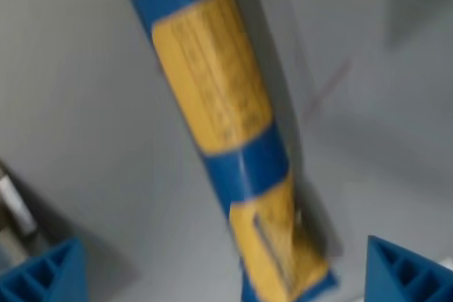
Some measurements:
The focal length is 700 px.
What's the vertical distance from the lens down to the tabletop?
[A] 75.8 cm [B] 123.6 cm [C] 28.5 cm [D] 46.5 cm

C

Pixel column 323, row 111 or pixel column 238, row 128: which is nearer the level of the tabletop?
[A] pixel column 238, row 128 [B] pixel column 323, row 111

B

